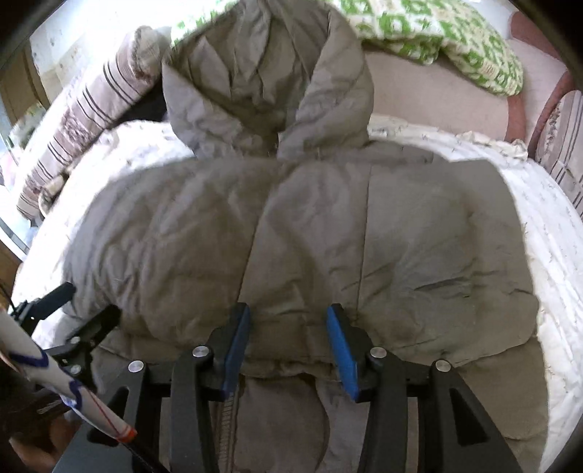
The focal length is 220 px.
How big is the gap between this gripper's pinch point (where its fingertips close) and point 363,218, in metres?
0.073

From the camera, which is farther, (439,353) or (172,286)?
(172,286)

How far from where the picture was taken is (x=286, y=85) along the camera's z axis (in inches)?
9.26

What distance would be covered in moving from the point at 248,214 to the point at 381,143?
0.204m

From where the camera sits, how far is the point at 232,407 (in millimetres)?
112

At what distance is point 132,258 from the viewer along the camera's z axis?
136 millimetres

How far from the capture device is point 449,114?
270 mm

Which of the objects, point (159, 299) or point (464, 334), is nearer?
point (464, 334)

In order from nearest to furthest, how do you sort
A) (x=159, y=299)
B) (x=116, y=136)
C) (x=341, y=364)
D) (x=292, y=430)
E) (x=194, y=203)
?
(x=341, y=364), (x=292, y=430), (x=159, y=299), (x=194, y=203), (x=116, y=136)

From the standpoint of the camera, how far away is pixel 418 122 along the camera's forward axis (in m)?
0.300

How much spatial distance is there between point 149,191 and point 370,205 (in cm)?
18.1

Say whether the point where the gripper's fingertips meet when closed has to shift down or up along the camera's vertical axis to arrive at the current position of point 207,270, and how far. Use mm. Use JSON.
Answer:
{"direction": "up", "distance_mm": 24}

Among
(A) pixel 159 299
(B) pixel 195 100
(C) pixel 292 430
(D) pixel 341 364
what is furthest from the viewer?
(B) pixel 195 100

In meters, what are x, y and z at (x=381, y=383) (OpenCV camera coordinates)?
(0.030, 0.043, 0.058)

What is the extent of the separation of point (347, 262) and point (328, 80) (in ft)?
0.695

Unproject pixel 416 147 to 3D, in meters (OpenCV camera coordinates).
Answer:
(0.163, -0.130, 0.228)

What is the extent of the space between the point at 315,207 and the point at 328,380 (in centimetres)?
10.6

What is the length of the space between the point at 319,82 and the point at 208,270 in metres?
0.232

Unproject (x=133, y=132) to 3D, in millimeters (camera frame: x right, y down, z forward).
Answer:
(-367, -279, 380)

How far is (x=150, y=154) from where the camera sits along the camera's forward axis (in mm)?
363

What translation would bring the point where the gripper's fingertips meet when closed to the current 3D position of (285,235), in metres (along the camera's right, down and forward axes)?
(-0.003, -0.045, 0.006)

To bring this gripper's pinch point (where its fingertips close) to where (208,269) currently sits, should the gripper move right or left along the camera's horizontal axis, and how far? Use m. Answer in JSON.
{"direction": "left", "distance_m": 0.049}

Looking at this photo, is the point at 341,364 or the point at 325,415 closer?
the point at 341,364

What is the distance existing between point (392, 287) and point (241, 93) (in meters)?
0.294

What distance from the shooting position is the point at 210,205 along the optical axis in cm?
14.8

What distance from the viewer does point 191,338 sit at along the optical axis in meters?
0.115

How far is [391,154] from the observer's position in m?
0.220
